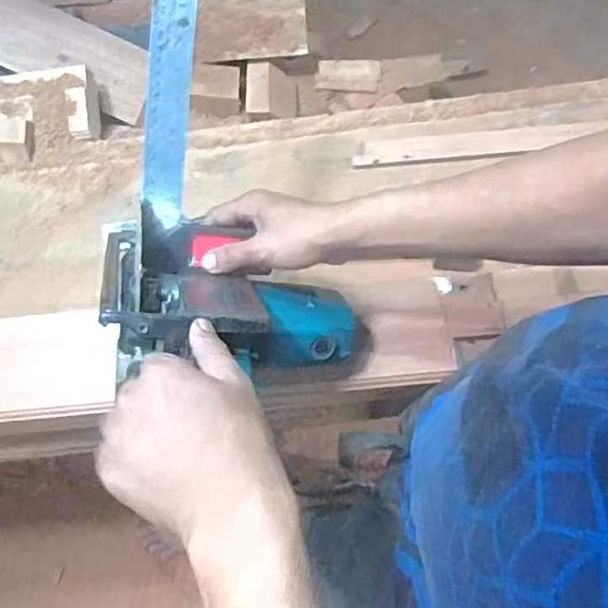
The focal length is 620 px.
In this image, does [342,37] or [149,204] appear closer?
[149,204]

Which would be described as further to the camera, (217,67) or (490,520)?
(217,67)

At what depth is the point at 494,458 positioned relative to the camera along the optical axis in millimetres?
330

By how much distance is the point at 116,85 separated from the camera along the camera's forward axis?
0.899m

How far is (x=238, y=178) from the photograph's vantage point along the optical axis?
0.813 m

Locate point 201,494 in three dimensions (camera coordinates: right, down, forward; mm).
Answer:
(-54, 97, 324)

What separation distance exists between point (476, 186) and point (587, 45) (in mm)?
1756

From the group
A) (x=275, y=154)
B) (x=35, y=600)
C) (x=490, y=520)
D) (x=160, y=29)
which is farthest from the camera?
(x=35, y=600)

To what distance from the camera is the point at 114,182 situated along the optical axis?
2.696 feet

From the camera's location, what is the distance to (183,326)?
447 millimetres

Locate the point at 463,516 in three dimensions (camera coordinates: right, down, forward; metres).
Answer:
(0.080, 0.107, 0.335)

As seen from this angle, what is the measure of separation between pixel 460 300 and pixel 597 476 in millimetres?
408

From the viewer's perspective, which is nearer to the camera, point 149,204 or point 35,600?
point 149,204

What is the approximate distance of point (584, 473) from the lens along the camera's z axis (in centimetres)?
27.2

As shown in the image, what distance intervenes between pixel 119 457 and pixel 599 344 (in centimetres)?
26.6

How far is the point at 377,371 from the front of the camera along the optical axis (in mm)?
640

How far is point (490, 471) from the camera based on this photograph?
1.076ft

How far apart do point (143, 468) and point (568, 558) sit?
19.9 centimetres

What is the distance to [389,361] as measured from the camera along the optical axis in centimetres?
64.3

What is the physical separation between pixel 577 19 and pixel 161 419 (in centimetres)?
202.4

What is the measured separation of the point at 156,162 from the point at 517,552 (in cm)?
39.7

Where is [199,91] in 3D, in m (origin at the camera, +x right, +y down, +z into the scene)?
(-0.173, -0.349, 0.977)

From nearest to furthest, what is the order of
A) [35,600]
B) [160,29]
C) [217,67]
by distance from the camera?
[160,29]
[217,67]
[35,600]
